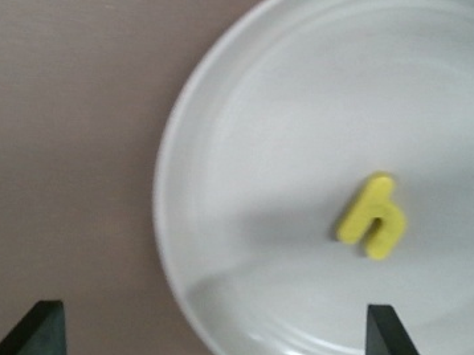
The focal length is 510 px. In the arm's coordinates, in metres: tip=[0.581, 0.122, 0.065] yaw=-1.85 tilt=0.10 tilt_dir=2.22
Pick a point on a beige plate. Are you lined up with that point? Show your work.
Beige plate: at (265, 74)
Going straight down, the gripper lands at: (235, 241)
Offset right in the image ≈ 0.014 m
Offset up in the image ≈ 0.072 m
Image right, in the arm's axes = (cos(yaw), sin(yaw)) = (cos(-1.85), sin(-1.85)) = (-0.276, -0.961)
Image up, in the arm's axes = (-sin(yaw), cos(yaw)) = (0.961, -0.276)
Move = offset right × image right + offset up × image up = 0.014 × (-0.276, -0.961) + 0.072 × (0.961, -0.276) = (0.065, -0.033) m
New position = tip + move = (0.581, 0.122) + (0.065, -0.033) = (0.646, 0.089) m
Distance to move = √(0.065² + (-0.033)²) = 0.073 m
Lined up (within 0.02 m)? 0.073 ≥ 0.02, so no
